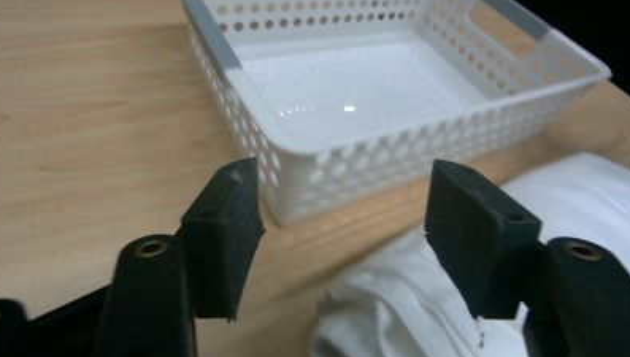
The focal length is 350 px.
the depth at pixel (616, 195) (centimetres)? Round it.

The camera is 22 centimetres from pixel (616, 195).

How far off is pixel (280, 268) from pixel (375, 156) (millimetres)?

Straight line: 85 millimetres.

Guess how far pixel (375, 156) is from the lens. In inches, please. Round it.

I'd estimate 8 inches.

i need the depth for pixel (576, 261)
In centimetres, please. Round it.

Looks like 6 centimetres.

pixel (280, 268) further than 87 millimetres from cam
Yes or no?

yes

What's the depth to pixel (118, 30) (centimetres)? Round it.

Close to 31 centimetres.

